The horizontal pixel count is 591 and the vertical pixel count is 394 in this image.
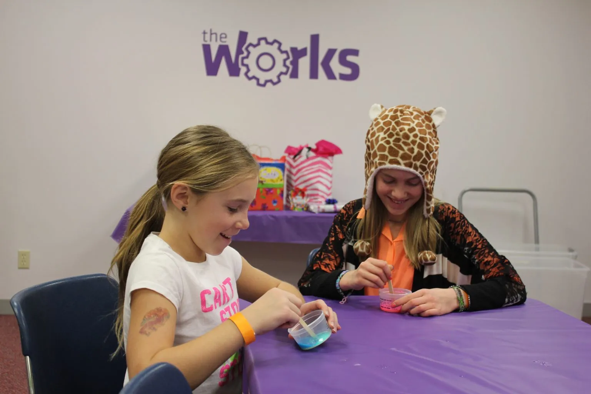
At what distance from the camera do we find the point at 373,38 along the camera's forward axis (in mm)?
3424

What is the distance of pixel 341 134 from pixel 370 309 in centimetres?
225

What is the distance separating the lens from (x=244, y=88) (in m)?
3.43

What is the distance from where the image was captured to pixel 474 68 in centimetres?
346

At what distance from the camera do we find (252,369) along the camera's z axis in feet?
3.15

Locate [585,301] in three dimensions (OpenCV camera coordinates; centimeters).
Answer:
(219, 79, 362)

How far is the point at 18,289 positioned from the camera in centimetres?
342

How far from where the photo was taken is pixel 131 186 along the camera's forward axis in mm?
3432

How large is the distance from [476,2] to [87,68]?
9.23 ft

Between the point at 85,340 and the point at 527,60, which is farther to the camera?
the point at 527,60

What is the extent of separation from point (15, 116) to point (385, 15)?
8.92 ft

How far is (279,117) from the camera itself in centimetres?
346

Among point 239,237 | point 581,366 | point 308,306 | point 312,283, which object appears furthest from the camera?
point 239,237

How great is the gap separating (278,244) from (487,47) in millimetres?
2089

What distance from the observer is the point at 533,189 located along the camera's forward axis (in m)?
3.55

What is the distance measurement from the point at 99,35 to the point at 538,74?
3.16 meters

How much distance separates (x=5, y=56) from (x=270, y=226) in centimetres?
222

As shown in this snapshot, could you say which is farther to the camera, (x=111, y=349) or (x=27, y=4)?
(x=27, y=4)

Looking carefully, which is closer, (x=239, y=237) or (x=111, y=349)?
(x=111, y=349)

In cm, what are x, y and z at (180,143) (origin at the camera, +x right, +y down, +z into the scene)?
(-28, -13, 116)

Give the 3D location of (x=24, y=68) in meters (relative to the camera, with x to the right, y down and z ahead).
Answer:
(-1.90, -0.90, 3.34)

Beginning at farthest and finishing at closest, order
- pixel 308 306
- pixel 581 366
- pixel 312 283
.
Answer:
1. pixel 312 283
2. pixel 308 306
3. pixel 581 366

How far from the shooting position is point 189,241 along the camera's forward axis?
1148 millimetres
